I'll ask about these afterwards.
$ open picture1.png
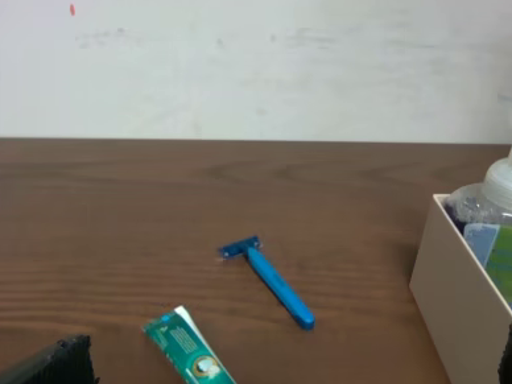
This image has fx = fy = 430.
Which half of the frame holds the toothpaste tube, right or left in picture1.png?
left
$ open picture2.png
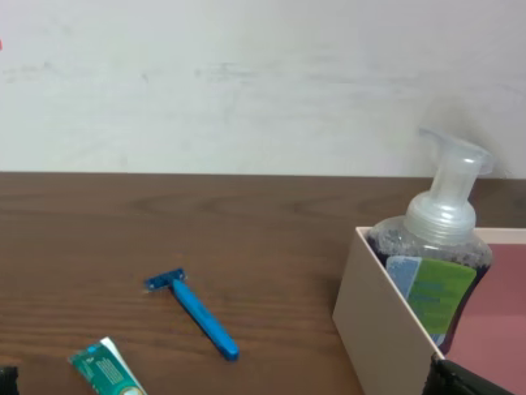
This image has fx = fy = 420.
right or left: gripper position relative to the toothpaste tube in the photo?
right
